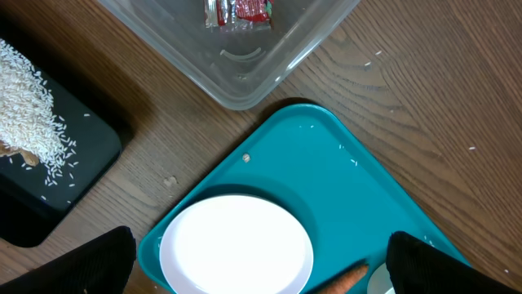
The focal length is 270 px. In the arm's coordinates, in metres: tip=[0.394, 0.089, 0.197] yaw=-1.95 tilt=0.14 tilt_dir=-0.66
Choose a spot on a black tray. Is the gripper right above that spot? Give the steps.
Black tray: pixel (31, 215)
Going straight down, the gripper lands at: (253, 120)
Error right in the image ≈ -0.268 m
Error up in the image ≈ -0.117 m
Image right, in the arm's axes = (cos(yaw), sin(yaw)) = (cos(-1.95), sin(-1.95)) = (-0.370, -0.929)
Image up, in the arm's axes = (-sin(yaw), cos(yaw)) = (0.929, -0.370)
Move = error right × image right + error up × image up = -0.268 × (-0.370, -0.929) + (-0.117) × (0.929, -0.370) = (-0.010, 0.292) m
Goal = tip + move = (0.394, 0.089) + (-0.010, 0.292) = (0.384, 0.381) m
Distance to move = √((-0.010)² + 0.292²) = 0.292 m
Lined up (within 0.02 m)? 0.292 ≥ 0.02, so no
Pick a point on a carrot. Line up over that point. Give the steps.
Carrot: pixel (345, 282)
Going straight down, the gripper lands at: (253, 120)
Error right in the image ≈ 0.119 m
Error up in the image ≈ -0.210 m
Image right, in the arm's axes = (cos(yaw), sin(yaw)) = (cos(-1.95), sin(-1.95)) = (-0.370, -0.929)
Image up, in the arm's axes = (-sin(yaw), cos(yaw)) = (0.929, -0.370)
Move = error right × image right + error up × image up = 0.119 × (-0.370, -0.929) + (-0.210) × (0.929, -0.370) = (-0.239, -0.033) m
Goal = tip + move = (0.394, 0.089) + (-0.239, -0.033) = (0.155, 0.056) m
Distance to move = √((-0.239)² + (-0.033)²) = 0.241 m
Lined up already (within 0.02 m)? 0.241 ≥ 0.02, so no
